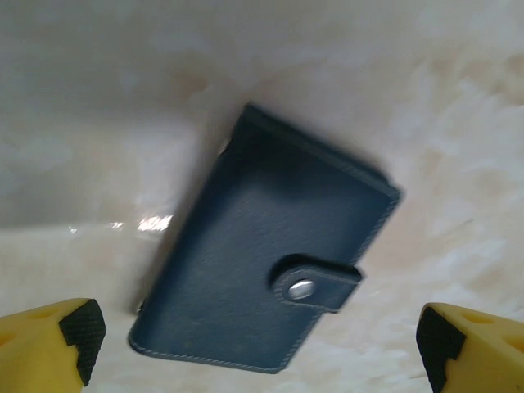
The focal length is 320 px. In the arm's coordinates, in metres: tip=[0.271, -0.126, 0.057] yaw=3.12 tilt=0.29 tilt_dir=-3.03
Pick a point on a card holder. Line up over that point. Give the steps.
Card holder: pixel (266, 279)
Where the gripper would land: (236, 259)
Offset right in the picture: about 0.011 m
Offset up in the picture: about -0.012 m
Picture right, in the arm's axes = (cos(yaw), sin(yaw)) = (cos(3.12), sin(3.12)) = (-1.000, 0.022)
Picture up, in the arm's axes = (-sin(yaw), cos(yaw)) = (-0.022, -1.000)
Move = offset right * picture right + offset up * picture up = 0.011 * (-1.000, 0.022) + (-0.012) * (-0.022, -1.000) = (-0.011, 0.012) m
New position = tip + move = (0.271, -0.126) + (-0.011, 0.012) = (0.260, -0.114) m
Distance to move = sqrt((-0.011)^2 + 0.012^2) = 0.016 m
Lined up before moving (within 0.02 m)? 0.016 < 0.02, so yes
